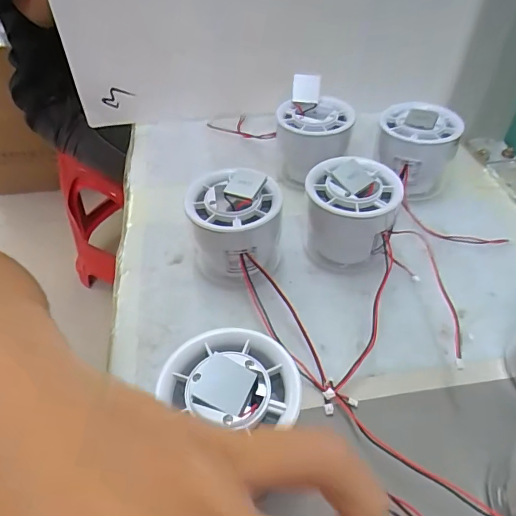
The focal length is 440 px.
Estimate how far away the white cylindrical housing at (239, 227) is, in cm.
27.1
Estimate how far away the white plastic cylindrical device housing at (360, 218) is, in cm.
27.9
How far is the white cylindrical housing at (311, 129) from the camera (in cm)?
33.3
